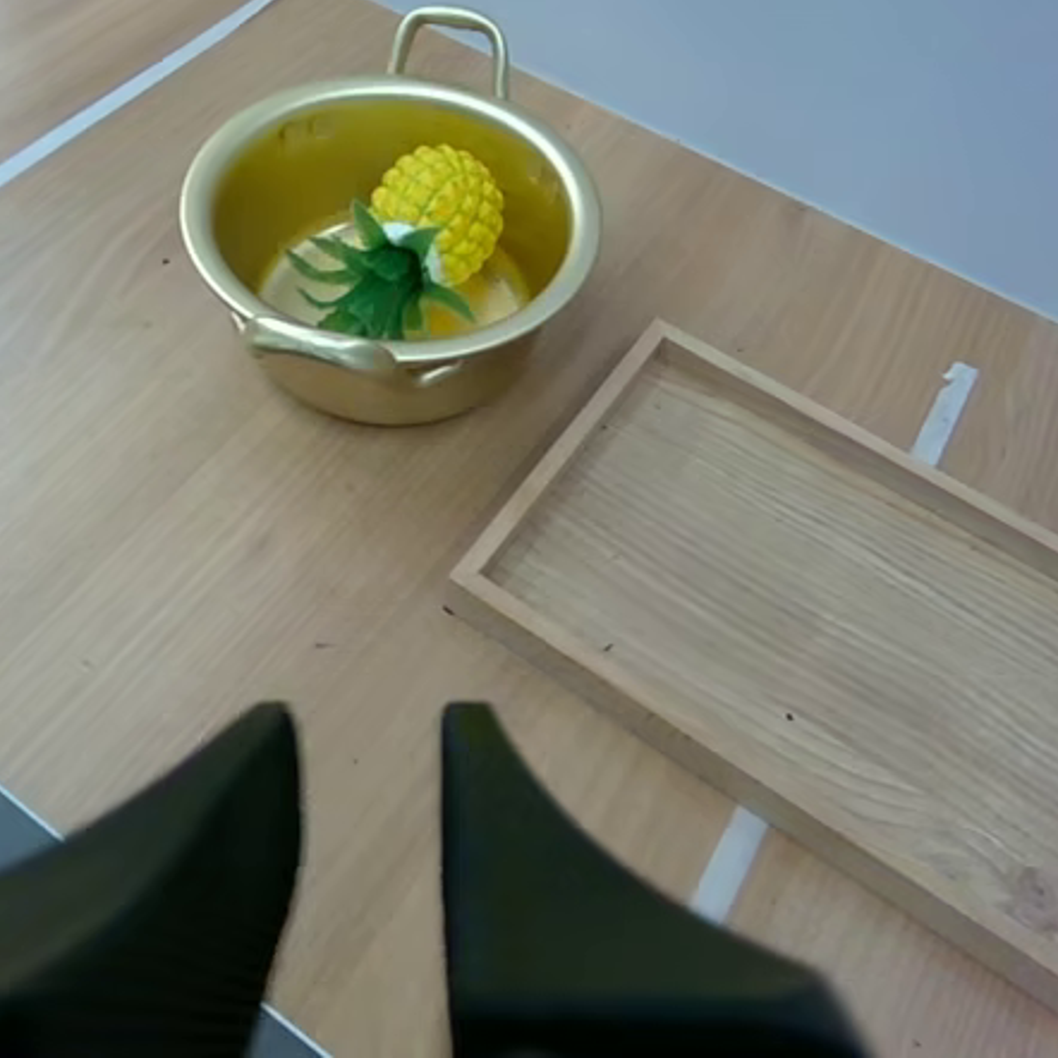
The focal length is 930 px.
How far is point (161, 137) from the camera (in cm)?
48.6
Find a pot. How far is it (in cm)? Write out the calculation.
Location: (281, 173)
Edges: (308, 85), (496, 391)
Size in pixels = √((496 - 308)² + (391 - 85)²) = 359 px
Real size ≈ 16.0 cm
Distance from the camera = focal length × real size / size in pixels = 930 × 16.0 / 359 = 41.4 cm
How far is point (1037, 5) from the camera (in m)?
0.38
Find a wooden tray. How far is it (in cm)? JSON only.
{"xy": [965, 709], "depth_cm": 33.9}
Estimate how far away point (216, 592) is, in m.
0.35
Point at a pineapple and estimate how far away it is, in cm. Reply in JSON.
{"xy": [429, 233], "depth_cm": 37.8}
